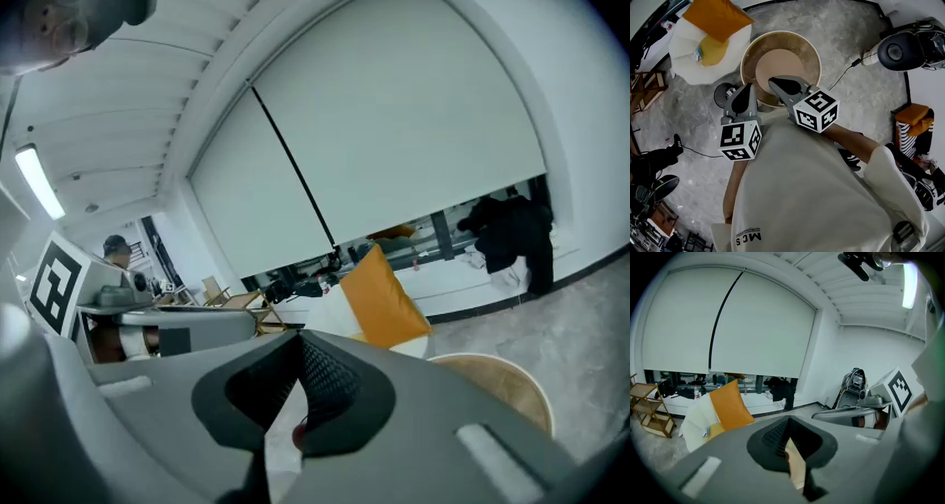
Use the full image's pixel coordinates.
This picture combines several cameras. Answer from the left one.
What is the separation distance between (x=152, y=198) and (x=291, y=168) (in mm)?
3607

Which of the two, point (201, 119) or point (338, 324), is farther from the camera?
point (201, 119)

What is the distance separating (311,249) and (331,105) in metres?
1.235

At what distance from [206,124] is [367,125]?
1946mm

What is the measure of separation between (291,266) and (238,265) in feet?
2.850

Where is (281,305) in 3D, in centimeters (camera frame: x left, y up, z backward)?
(39.5, -63.9, -191.2)

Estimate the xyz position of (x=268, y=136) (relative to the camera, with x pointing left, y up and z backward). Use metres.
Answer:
(0.427, 1.090, -1.349)

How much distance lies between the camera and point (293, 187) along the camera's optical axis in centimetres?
143.9

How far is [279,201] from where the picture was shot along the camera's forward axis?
1.576 m

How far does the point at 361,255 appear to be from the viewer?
6.273ft

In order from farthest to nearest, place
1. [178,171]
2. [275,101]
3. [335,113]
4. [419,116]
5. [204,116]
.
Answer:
[178,171] → [204,116] → [275,101] → [335,113] → [419,116]

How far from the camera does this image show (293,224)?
1.599 metres

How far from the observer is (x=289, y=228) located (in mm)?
1637

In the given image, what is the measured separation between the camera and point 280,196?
1543mm

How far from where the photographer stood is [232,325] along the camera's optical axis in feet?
0.345

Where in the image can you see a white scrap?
(280, 449)

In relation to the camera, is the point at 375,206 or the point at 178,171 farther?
the point at 178,171

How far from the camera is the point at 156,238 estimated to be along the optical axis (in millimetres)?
3552
